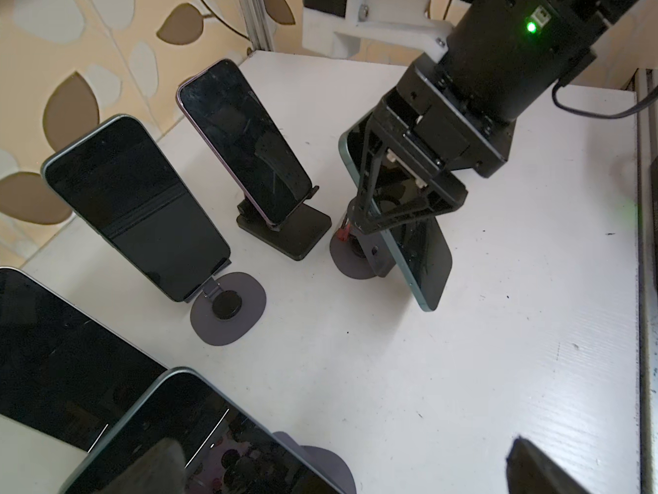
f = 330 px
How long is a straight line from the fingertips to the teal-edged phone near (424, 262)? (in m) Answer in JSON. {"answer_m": 0.181}
